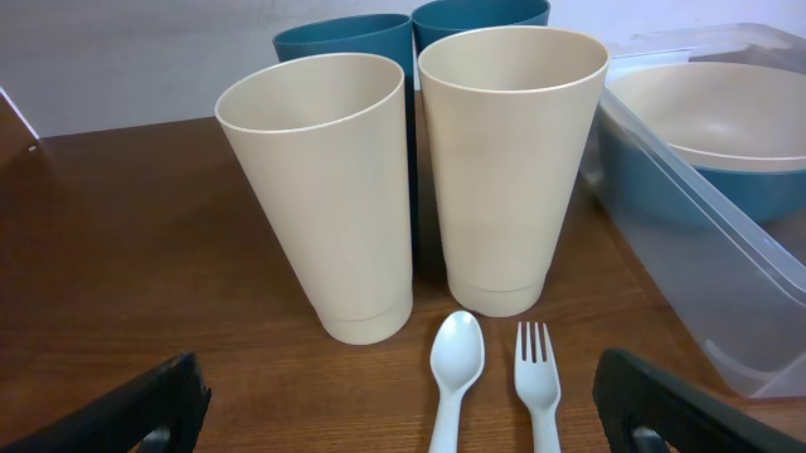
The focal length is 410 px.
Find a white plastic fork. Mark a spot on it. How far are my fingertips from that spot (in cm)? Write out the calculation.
Where the fingertips would meet: at (400, 372), depth ≈ 9.5 cm
White plastic fork: at (535, 370), depth ≈ 24.5 cm
Ahead = object depth − fingertip depth = 24.5 − 9.5 = 15.0 cm
Right of the fingertips ≈ 8.0 cm
Down from the fingertips ≈ 5.3 cm
Distance = √(ahead² + right² + down²) = √(15.0² + 8.0² + 5.3²) = 17.8 cm
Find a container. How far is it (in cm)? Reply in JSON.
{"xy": [723, 262], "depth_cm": 20.7}
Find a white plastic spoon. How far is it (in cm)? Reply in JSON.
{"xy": [457, 350], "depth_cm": 25.7}
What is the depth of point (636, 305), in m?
0.279
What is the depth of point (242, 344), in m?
0.289
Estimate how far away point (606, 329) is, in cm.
26.7
